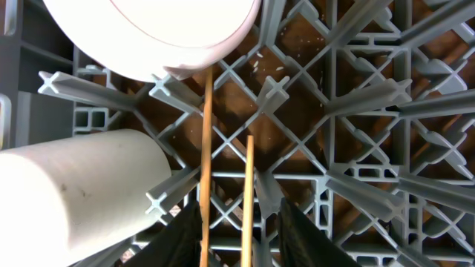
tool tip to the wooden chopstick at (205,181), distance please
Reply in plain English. Measured at the fingertips, my distance to the wooden chopstick at (205,181) is 8.5 centimetres.
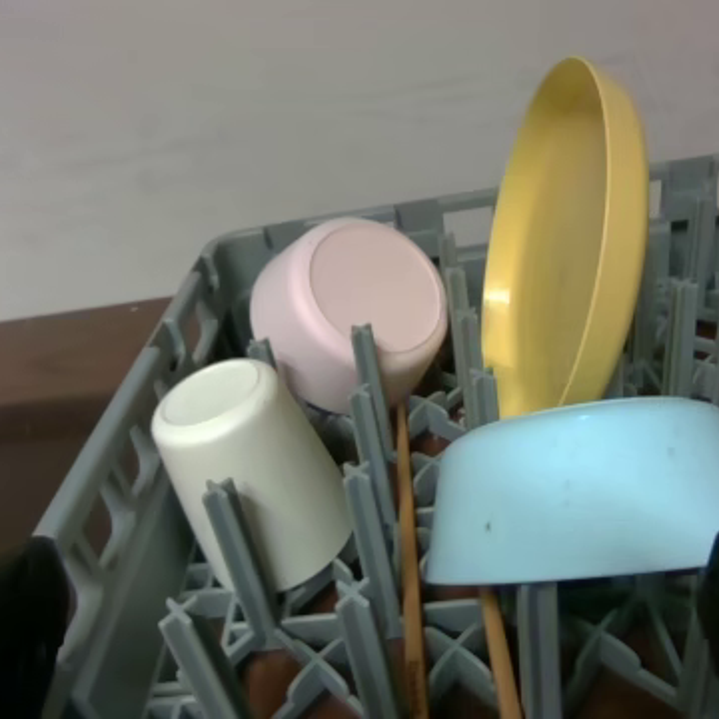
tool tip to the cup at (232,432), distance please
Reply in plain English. Measured at the fingertips, my distance to the cup at (232,432) is 16.5 centimetres.
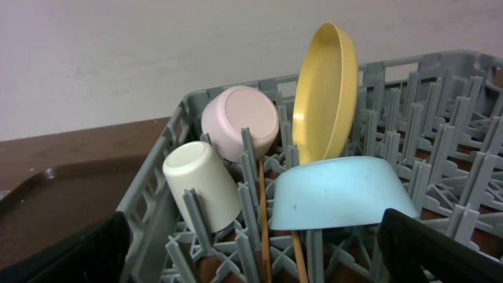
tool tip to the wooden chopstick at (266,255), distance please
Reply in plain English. Measured at the fingertips, my distance to the wooden chopstick at (266,255) is 17.0 centimetres.
